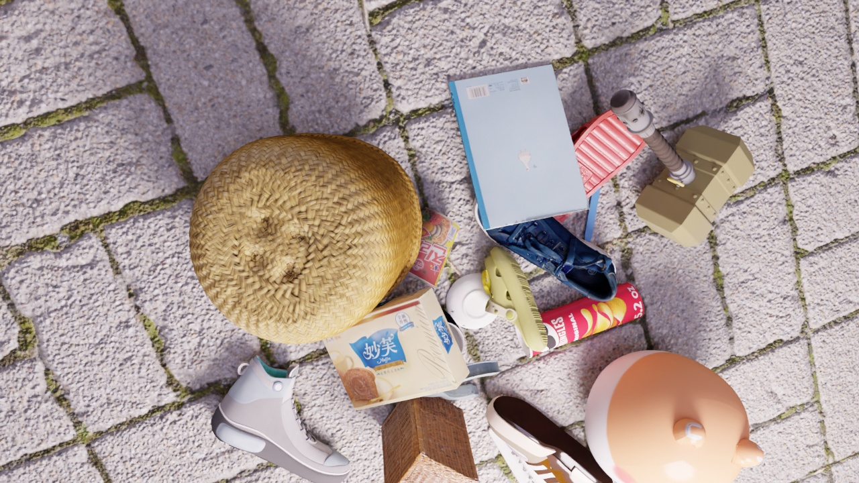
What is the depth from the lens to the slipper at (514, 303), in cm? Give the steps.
Edge pixels: (495, 246), (536, 352)
True size across the view ≈ 19.3 cm
Size in the image = √((536 - 495)² + (352 - 246)²) = 114 px
Focal length ≈ 620 px
Distance from the camera = focal length × true size / size in the image = 620 × 19.3 / 114 = 105.0 cm
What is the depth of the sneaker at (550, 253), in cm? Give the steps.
Edge pixels: (492, 228), (610, 300)
True size across the view ≈ 23.0 cm
Size in the image = √((610 - 492)² + (300 - 228)²) = 138 px
Distance from the camera = focal length × true size / size in the image = 620 × 23.0 / 138 = 103.3 cm
